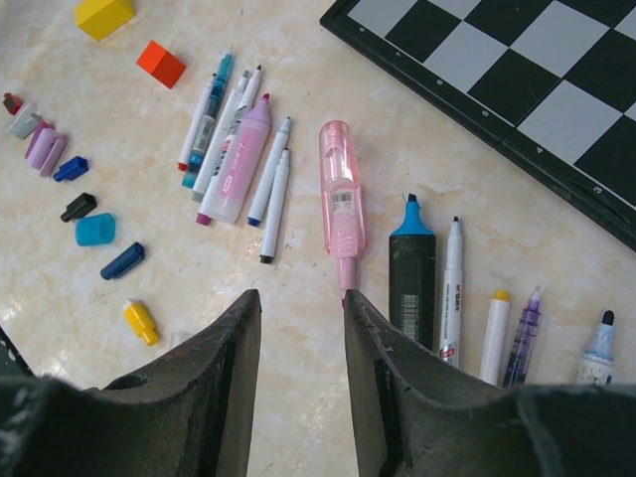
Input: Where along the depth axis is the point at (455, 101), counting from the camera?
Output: 257 millimetres
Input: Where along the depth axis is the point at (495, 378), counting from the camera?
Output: 230 millimetres
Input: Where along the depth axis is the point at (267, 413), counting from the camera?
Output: 280 millimetres
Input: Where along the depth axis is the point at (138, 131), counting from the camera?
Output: 382 millimetres
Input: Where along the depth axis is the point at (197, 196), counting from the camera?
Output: 332 millimetres
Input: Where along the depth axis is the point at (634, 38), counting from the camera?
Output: 228 millimetres
